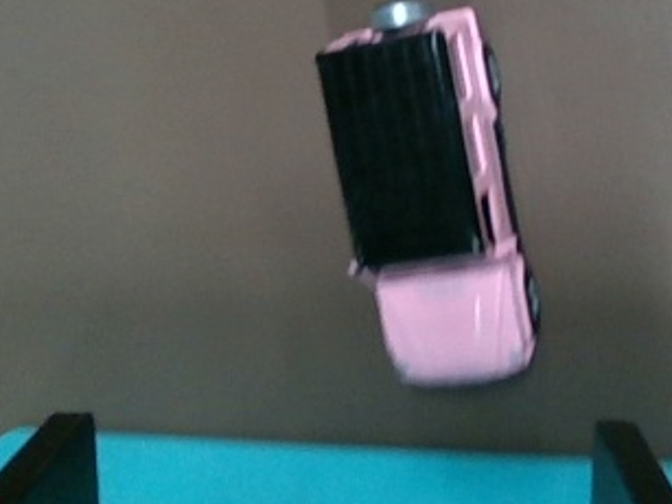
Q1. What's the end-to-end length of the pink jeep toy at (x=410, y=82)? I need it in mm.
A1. 129 mm

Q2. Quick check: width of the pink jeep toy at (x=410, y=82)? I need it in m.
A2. 0.051 m

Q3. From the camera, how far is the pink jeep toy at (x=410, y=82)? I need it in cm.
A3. 25.4 cm

